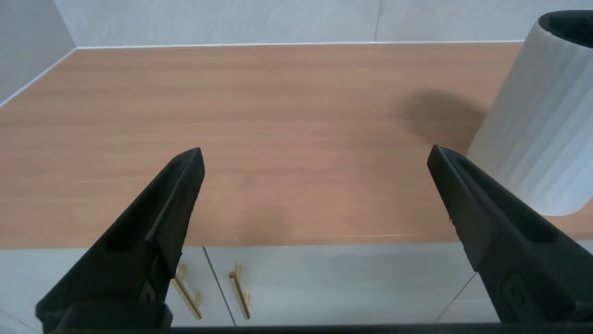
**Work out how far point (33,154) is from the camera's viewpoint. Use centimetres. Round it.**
48 centimetres

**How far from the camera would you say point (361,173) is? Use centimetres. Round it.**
45 centimetres

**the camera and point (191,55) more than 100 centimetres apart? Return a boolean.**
false

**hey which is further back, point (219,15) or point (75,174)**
point (219,15)

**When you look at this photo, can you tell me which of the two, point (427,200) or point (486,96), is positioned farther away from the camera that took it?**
point (486,96)

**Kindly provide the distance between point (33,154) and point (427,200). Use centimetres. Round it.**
61 centimetres

